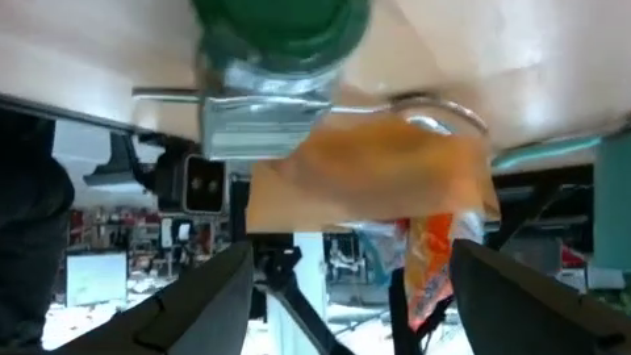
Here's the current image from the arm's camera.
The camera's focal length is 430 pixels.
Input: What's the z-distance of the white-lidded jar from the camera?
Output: I can't spot any white-lidded jar.
